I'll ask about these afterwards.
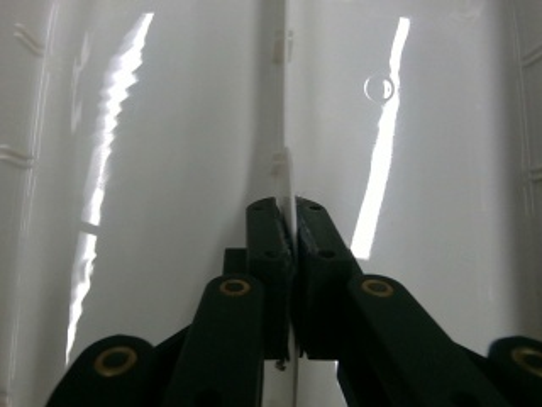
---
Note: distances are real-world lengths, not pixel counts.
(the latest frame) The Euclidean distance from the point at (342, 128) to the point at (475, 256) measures 93 mm.
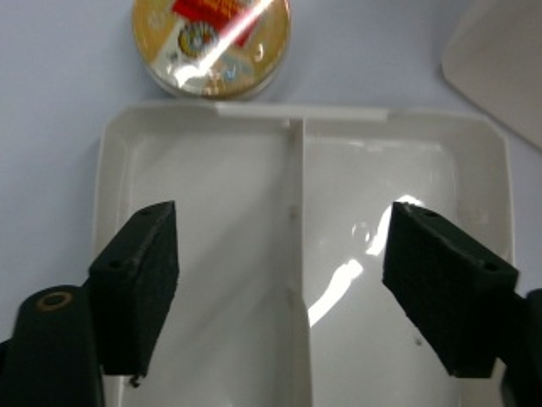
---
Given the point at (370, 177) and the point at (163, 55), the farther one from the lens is the point at (370, 177).
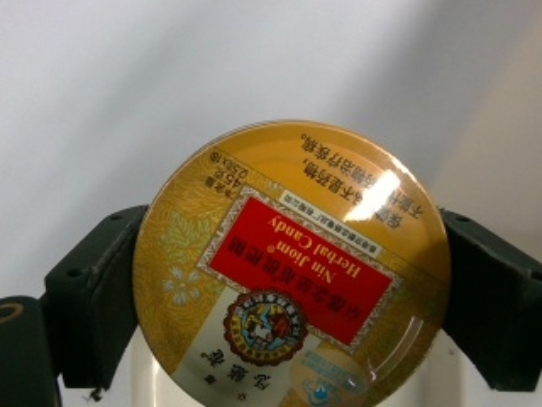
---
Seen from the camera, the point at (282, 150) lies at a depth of 76 mm.
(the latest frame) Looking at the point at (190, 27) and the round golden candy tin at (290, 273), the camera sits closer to the round golden candy tin at (290, 273).
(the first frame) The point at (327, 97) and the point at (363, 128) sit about 24 mm from each other.
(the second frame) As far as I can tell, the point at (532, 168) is 194 mm from the camera.
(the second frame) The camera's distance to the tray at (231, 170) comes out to 181 mm.
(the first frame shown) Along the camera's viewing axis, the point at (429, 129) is 194 mm out.
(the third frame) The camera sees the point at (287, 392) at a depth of 81 mm.
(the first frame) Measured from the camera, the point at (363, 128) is 191 mm away.
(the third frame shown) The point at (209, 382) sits 81 mm from the camera.
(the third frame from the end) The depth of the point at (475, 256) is 190 mm.
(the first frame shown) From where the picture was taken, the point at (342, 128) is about 190 mm away.
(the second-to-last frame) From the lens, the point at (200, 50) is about 159 mm away.
